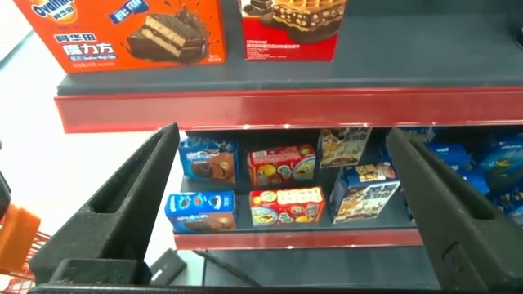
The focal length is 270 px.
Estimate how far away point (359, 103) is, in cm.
27.8
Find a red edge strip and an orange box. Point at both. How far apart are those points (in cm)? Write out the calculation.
Red edge strip: at (482, 105), depth: about 28.4 cm
Orange box: at (108, 35), depth: about 26.2 cm
Gap across the image: about 39.3 cm
Depth gap = 28.4 - 26.2 = 2.2 cm
Straight-line distance = sqrt(gap across the image^2 + depth gap^2) = sqrt(39.3^2 + 2.2^2) = 39.4 cm
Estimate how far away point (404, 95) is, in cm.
27.5
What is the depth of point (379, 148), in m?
0.717
